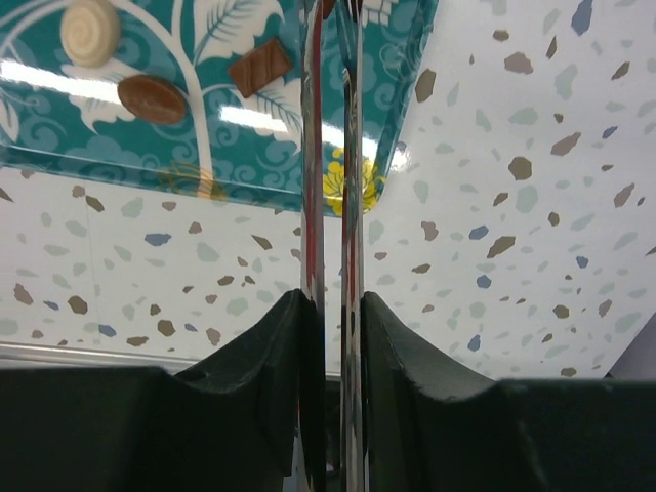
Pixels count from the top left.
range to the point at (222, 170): 11 in
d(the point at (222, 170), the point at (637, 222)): 13 in
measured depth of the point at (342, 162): 11 in
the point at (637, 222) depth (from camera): 13 in
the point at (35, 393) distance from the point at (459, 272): 13 in
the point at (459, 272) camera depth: 14 in
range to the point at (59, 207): 11 in
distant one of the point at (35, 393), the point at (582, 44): the point at (582, 44)
